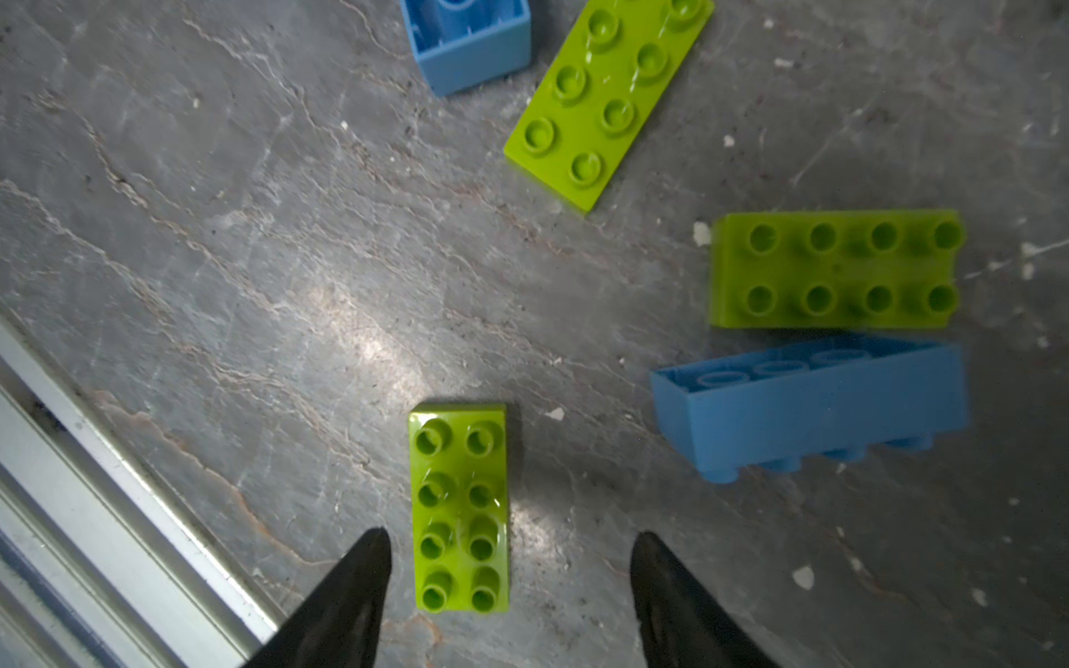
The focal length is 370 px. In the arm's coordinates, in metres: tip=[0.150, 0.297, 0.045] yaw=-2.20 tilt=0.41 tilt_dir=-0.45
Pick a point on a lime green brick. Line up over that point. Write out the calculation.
Lime green brick: pixel (458, 469)
Where the gripper would land: (513, 496)
Gap right in the picture ≈ -0.017 m
Gap up in the picture ≈ 0.008 m
Picture right, in the arm's axes = (cos(yaw), sin(yaw)) = (cos(-2.20), sin(-2.20)) = (-0.589, -0.808)
Picture up, in the arm's axes = (-sin(yaw), cos(yaw)) = (0.808, -0.589)
Move = gap right × picture right + gap up × picture up = -0.017 × (-0.589, -0.808) + 0.008 × (0.808, -0.589) = (0.016, 0.009) m
New position = tip + move = (0.150, 0.297) + (0.016, 0.009) = (0.166, 0.306) m
Length of the move = √(0.016² + 0.009²) = 0.018 m
Already lined up (within 0.02 m)? 0.018 < 0.02, so yes
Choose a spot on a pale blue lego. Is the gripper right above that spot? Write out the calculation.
Pale blue lego: pixel (833, 395)
Where the gripper would land: (513, 496)
Gap right in the picture ≈ 0.080 m
Gap up in the picture ≈ 0.037 m
Picture right, in the arm's axes = (cos(yaw), sin(yaw)) = (cos(-2.20), sin(-2.20)) = (-0.589, -0.808)
Picture up, in the arm's axes = (-sin(yaw), cos(yaw)) = (0.808, -0.589)
Move = gap right × picture right + gap up × picture up = 0.080 × (-0.589, -0.808) + 0.037 × (0.808, -0.589) = (-0.017, -0.086) m
New position = tip + move = (0.150, 0.297) + (-0.017, -0.086) = (0.133, 0.211) m
Length of the move = √((-0.017)² + (-0.086)²) = 0.088 m
Lined up (within 0.02 m)? 0.088 ≥ 0.02, so no
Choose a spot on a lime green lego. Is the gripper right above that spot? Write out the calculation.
Lime green lego: pixel (629, 40)
Where the gripper would land: (513, 496)
Gap right in the picture ≈ 0.034 m
Gap up in the picture ≈ 0.129 m
Picture right, in the arm's axes = (cos(yaw), sin(yaw)) = (cos(-2.20), sin(-2.20)) = (-0.589, -0.808)
Picture up, in the arm's axes = (-sin(yaw), cos(yaw)) = (0.808, -0.589)
Move = gap right × picture right + gap up × picture up = 0.034 × (-0.589, -0.808) + 0.129 × (0.808, -0.589) = (0.084, -0.103) m
New position = tip + move = (0.150, 0.297) + (0.084, -0.103) = (0.234, 0.194) m
Length of the move = √(0.084² + (-0.103)²) = 0.133 m
Lined up (within 0.02 m)? 0.133 ≥ 0.02, so no
